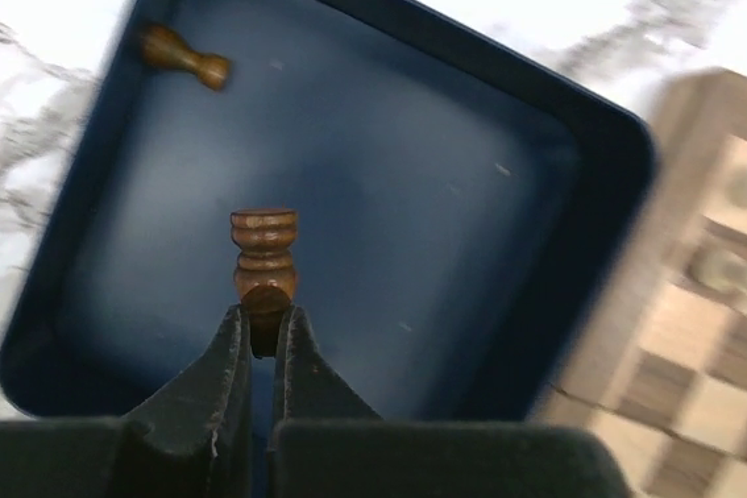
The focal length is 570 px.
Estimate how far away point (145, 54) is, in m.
0.22
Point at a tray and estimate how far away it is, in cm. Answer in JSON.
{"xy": [461, 173], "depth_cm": 24.6}
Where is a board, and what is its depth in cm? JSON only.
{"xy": [705, 381], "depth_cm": 23.8}
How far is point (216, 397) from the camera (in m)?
0.09
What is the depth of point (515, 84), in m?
0.22
